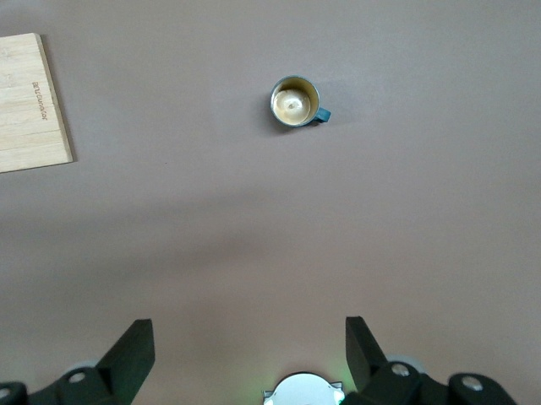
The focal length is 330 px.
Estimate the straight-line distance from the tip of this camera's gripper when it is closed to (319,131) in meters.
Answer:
0.52

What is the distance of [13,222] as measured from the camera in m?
0.68

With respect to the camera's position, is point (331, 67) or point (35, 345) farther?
point (35, 345)

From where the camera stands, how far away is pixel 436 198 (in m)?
0.66

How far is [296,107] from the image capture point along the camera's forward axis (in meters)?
0.63

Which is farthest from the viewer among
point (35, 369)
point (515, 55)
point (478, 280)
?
point (35, 369)

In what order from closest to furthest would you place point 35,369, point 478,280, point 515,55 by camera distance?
point 515,55
point 478,280
point 35,369

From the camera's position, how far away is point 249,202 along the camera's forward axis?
664mm

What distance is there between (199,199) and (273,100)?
0.24 meters

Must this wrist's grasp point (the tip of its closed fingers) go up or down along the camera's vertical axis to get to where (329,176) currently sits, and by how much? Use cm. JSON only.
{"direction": "up", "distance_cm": 11.4}

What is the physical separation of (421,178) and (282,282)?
35.5cm

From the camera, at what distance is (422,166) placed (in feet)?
2.12

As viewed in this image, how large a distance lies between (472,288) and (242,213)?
1.704 ft

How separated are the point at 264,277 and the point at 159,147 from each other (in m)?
0.34

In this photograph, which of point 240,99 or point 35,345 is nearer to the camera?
point 240,99

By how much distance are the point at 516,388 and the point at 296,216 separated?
2.150ft

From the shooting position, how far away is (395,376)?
10.1 centimetres

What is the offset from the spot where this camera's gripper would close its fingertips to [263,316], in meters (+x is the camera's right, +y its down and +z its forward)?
(-0.009, 0.188, 0.551)

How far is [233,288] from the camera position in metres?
0.70

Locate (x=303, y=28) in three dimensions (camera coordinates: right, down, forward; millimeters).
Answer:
(56, -323, 598)

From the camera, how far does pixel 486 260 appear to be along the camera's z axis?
685 mm

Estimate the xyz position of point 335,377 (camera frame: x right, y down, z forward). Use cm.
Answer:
(14.4, 40.0, 74.6)

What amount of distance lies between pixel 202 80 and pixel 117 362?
1.921 feet

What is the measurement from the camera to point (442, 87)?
0.62 metres

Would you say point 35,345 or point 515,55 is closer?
point 515,55

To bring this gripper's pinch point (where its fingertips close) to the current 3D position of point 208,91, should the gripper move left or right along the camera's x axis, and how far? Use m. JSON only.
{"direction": "left", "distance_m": 0.111}

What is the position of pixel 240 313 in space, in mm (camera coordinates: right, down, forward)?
(-70, 240, 714)
